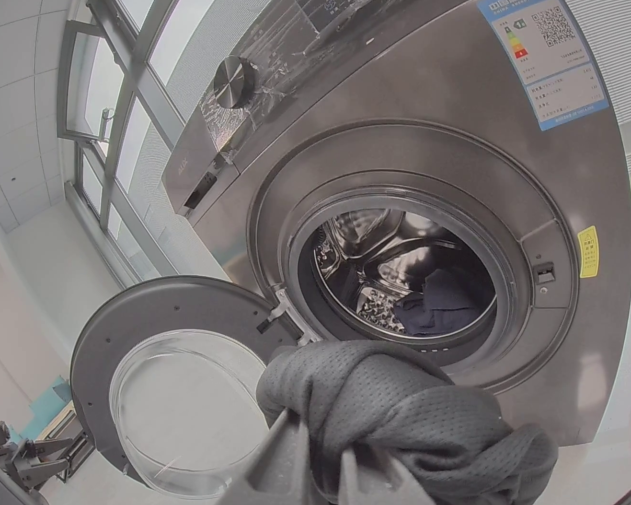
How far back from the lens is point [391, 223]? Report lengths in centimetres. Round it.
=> 56 centimetres
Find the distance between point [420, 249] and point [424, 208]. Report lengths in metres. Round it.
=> 0.38 metres
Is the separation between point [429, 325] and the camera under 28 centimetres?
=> no
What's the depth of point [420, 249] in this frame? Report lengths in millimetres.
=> 571 millimetres
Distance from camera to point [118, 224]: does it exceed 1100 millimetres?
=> yes
